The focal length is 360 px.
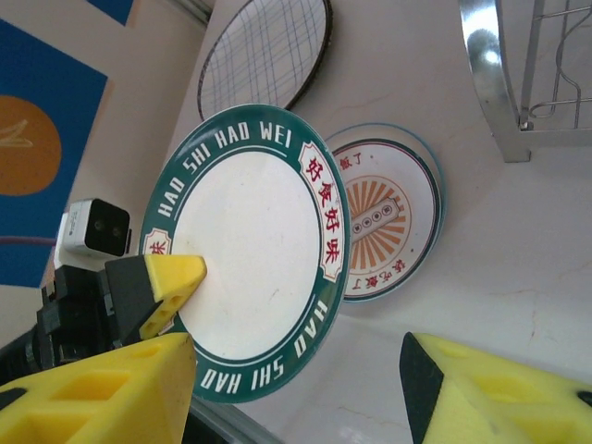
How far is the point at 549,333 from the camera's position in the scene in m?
0.285

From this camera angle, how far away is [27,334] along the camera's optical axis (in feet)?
0.865

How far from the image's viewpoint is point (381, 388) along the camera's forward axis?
1.170 feet

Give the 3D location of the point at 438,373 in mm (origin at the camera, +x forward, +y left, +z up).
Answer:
(72, -29, -30)

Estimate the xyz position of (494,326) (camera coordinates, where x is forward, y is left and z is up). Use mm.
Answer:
(310, -172, -90)

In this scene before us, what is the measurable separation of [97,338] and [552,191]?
37.4 centimetres

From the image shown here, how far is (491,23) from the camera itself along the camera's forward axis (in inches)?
8.18

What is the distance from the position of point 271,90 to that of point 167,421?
50.7 cm

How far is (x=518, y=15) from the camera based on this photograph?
363 millimetres

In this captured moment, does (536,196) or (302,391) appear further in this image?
(302,391)

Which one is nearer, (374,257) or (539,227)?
(539,227)

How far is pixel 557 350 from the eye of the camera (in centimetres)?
28.0

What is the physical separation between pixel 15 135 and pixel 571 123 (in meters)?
0.757

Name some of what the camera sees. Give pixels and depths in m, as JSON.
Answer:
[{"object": "sunburst plate", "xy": [392, 218], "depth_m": 0.386}]

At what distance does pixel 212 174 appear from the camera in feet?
0.849

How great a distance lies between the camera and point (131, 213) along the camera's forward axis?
2.491ft

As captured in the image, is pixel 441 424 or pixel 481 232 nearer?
pixel 441 424

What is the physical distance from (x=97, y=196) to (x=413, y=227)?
60.9 cm
